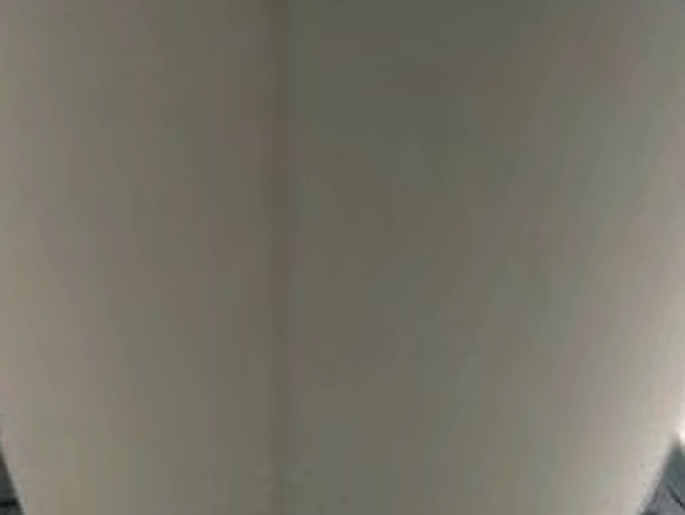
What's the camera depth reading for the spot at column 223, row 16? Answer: 0.048 m.
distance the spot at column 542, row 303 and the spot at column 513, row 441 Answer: 0.008 m.
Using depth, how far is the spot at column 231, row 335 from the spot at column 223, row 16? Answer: 0.017 m.
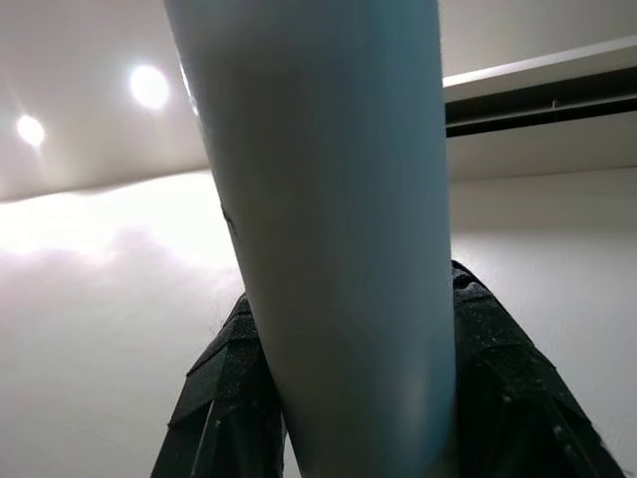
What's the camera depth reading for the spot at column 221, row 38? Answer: 0.059 m.
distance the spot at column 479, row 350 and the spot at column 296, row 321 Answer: 0.029 m.
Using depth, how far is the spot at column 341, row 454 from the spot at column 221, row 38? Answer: 0.066 m.
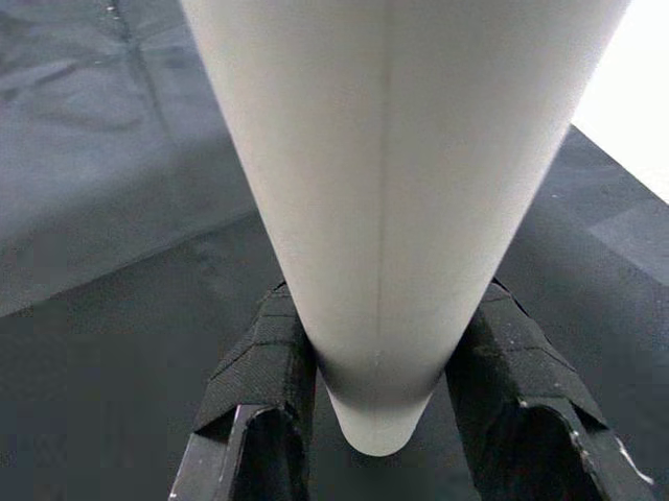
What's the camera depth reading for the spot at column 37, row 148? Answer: 0.235 m.
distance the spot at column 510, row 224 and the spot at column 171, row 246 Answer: 0.165 m.
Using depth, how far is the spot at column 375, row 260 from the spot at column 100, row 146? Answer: 0.231 m.
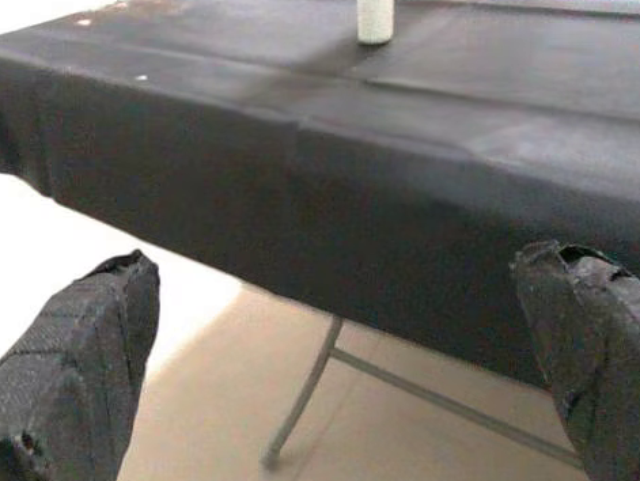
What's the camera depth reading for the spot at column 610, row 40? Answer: 0.345 m.
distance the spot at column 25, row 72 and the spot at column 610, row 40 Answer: 0.395 m.
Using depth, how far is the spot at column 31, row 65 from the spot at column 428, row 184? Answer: 0.305 m.
